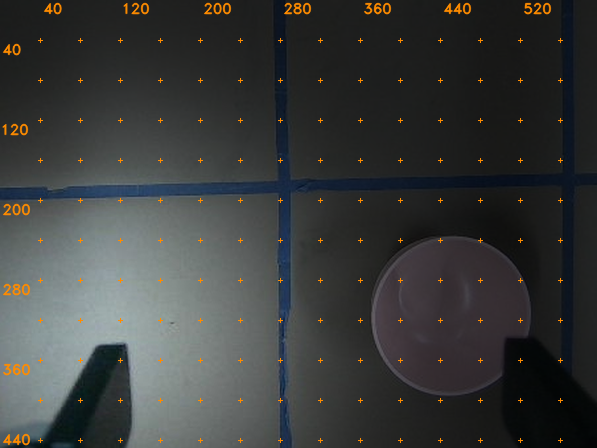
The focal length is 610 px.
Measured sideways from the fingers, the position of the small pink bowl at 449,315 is 135 mm right.
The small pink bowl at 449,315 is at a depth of 501 mm.
